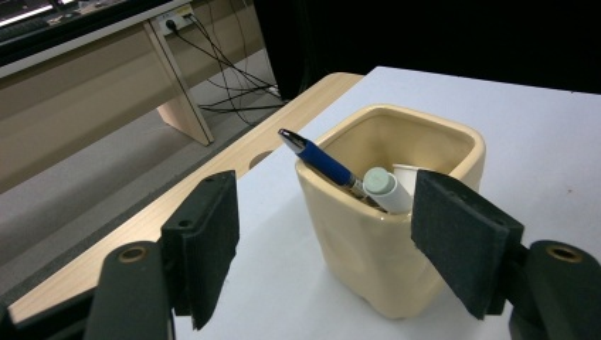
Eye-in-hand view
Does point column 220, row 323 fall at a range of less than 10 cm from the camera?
No

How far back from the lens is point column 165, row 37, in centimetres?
137.2

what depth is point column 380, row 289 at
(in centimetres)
18.0

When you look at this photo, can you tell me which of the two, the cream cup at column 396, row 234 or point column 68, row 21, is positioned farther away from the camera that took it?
point column 68, row 21

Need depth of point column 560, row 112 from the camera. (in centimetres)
32.1

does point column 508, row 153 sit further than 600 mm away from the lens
No

